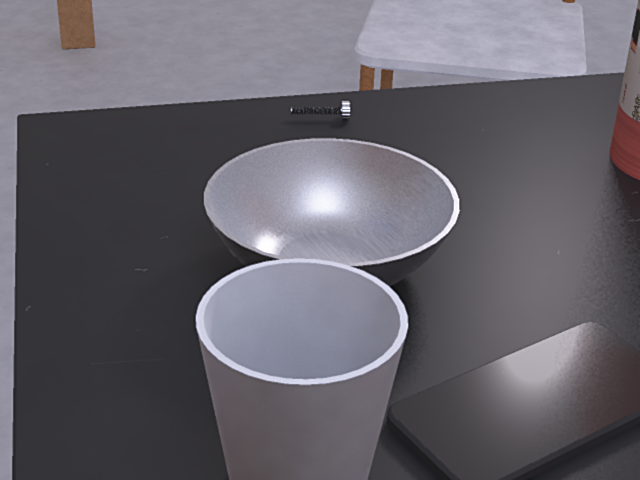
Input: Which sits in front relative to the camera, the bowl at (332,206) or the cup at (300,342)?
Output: the cup
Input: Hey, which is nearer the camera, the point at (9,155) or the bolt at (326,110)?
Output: the bolt at (326,110)
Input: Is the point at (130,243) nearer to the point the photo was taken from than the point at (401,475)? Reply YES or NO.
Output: NO
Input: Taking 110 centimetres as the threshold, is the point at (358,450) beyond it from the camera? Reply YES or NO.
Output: NO
